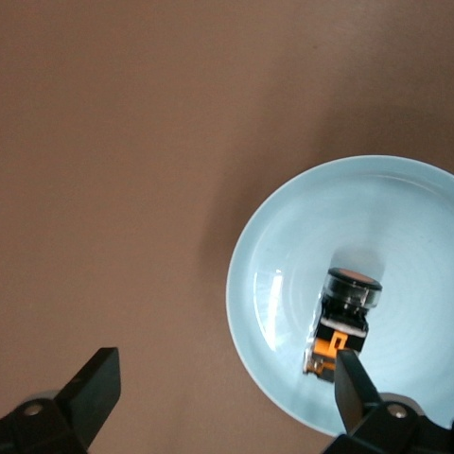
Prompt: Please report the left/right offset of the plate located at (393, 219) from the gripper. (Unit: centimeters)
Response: Right by 10.2 centimeters.

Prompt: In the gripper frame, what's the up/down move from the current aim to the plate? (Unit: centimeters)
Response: Up by 6.3 centimeters.

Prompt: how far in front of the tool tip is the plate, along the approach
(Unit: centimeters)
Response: About 7.7 centimeters.

